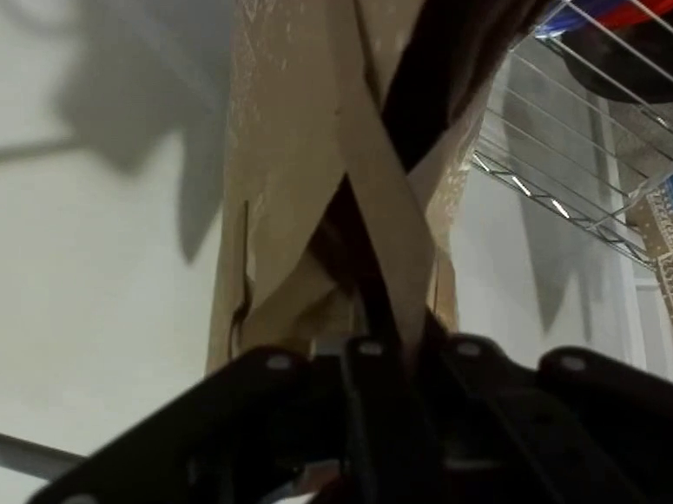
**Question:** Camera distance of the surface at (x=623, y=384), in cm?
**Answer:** 12

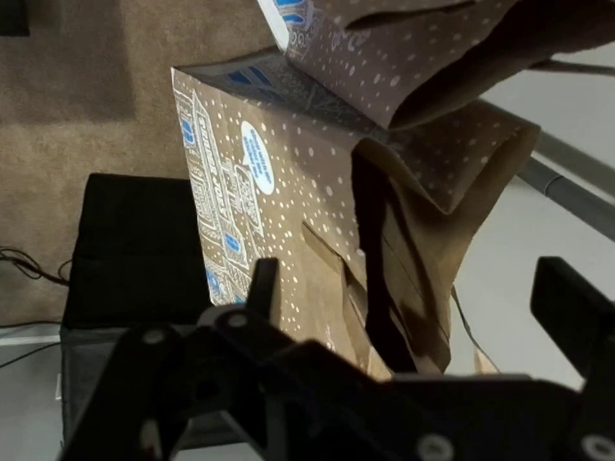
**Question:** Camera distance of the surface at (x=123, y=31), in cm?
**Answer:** 141

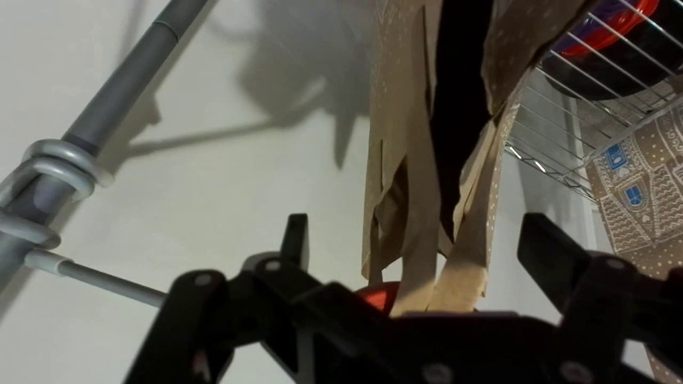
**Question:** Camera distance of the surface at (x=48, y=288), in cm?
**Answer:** 38

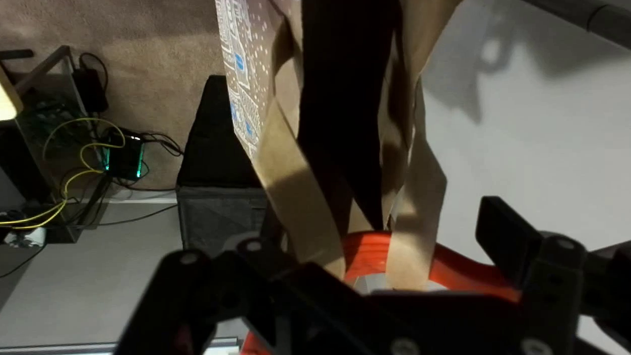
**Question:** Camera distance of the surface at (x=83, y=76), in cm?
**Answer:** 154

